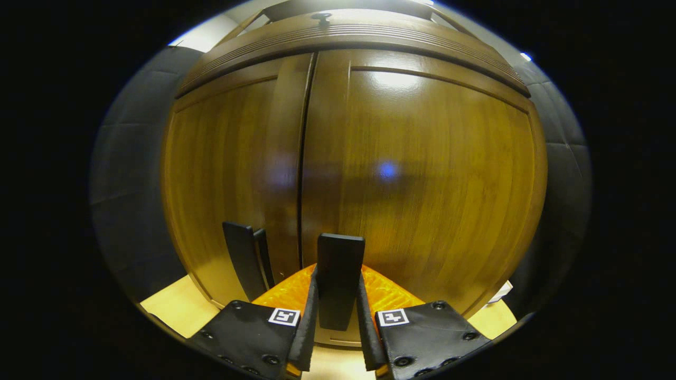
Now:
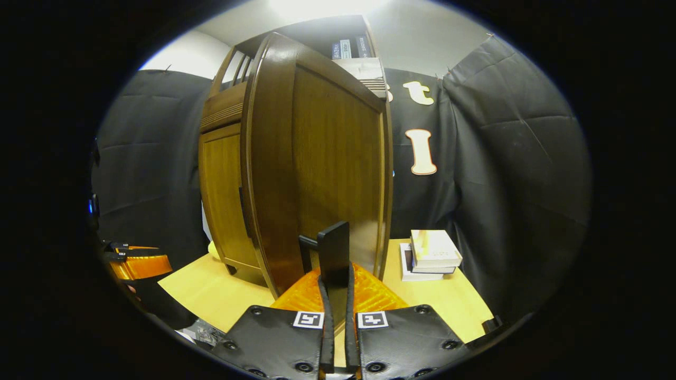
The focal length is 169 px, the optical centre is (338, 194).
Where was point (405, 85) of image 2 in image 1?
hidden
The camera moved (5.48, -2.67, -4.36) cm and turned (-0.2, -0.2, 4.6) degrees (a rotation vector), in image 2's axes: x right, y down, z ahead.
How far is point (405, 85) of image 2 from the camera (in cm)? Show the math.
Match in image 1: hidden, so can't triangulate
Depth by eye ≈ 87.9 cm
